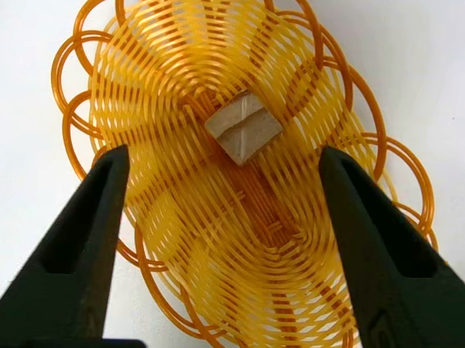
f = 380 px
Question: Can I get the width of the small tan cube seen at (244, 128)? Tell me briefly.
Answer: Best guess: 2.7 centimetres.

